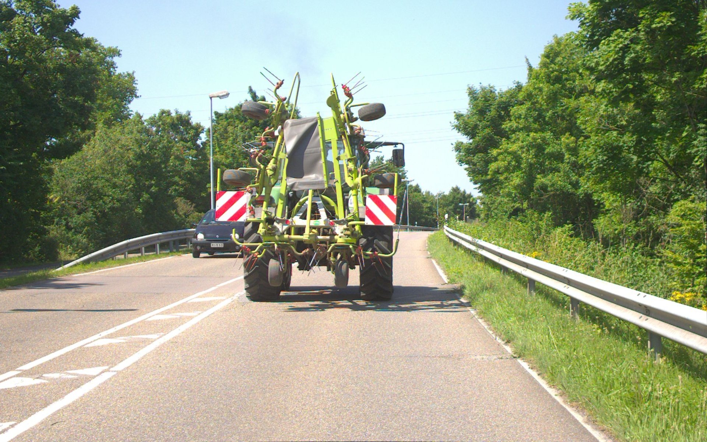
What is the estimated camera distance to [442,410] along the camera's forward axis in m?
9.27

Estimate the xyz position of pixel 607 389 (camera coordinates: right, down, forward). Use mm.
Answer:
(1867, 1254, 9185)

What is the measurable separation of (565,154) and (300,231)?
30.9m

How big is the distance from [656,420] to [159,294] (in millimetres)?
13787

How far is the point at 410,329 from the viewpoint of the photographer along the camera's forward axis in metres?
15.2

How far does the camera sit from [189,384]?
34.6 feet

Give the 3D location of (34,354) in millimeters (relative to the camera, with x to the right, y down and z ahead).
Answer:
(-3144, 1358, 12516)

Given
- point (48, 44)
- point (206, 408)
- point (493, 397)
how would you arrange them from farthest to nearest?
1. point (48, 44)
2. point (493, 397)
3. point (206, 408)

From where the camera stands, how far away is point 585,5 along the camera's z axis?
77.6ft

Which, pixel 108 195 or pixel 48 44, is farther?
pixel 108 195

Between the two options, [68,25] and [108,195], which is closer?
[68,25]

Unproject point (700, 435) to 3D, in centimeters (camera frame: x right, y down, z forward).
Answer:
(203, 127, 736)

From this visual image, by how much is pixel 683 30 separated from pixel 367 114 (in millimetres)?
5980

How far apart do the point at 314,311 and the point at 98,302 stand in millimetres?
3647

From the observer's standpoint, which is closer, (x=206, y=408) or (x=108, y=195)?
(x=206, y=408)

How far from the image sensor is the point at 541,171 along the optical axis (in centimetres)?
4948

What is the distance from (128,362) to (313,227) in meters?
5.76

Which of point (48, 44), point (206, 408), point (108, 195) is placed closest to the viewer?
point (206, 408)

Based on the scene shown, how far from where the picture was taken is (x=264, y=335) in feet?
47.5

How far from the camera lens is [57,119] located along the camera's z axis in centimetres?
3973

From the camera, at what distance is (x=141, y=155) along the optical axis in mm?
56683

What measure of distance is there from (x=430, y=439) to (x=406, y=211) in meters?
8.85

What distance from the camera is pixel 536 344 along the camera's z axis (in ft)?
40.7
